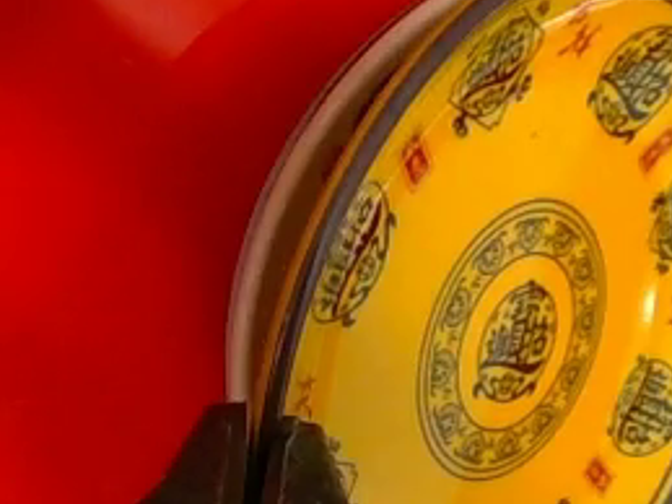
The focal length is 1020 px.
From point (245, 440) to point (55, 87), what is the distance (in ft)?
0.280

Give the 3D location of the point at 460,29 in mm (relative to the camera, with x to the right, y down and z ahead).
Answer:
(18, -32, 153)

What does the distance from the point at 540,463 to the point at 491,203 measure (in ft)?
0.155

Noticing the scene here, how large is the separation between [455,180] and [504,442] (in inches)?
1.90

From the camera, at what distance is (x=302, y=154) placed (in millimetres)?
166

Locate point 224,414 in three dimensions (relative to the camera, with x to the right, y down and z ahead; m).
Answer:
(-0.015, 0.022, 0.138)

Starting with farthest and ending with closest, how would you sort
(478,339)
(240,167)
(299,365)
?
(240,167), (478,339), (299,365)

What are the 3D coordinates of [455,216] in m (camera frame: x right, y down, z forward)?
(0.019, -0.005, 0.166)

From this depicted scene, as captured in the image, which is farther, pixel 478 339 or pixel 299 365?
pixel 478 339

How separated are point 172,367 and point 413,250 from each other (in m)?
0.064

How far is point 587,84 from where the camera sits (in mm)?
172

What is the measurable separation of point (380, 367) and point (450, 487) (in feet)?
0.090

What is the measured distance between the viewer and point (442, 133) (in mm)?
160

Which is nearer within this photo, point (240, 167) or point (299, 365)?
point (299, 365)

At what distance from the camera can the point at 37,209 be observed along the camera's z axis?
185 millimetres

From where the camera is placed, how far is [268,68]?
0.641 feet

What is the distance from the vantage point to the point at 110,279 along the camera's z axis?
19.3 cm

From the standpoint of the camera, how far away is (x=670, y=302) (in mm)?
181

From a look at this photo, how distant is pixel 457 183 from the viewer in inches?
6.48

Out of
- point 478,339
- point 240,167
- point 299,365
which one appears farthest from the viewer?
point 240,167

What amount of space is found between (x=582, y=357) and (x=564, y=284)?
0.045 feet

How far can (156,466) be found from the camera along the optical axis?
20.4 centimetres
